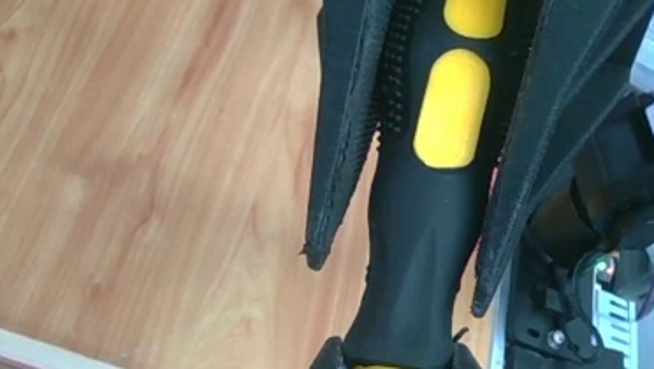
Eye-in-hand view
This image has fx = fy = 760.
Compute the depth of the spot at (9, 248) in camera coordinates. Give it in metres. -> I'd say 0.446m.
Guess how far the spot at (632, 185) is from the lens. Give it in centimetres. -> Depth: 46.8cm.
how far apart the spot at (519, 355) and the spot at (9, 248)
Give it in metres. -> Straight line: 0.337m.
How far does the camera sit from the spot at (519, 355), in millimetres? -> Roughly 525mm from the viewpoint.
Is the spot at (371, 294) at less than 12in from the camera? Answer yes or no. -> Yes
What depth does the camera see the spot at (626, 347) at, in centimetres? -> 56.5cm from the camera.
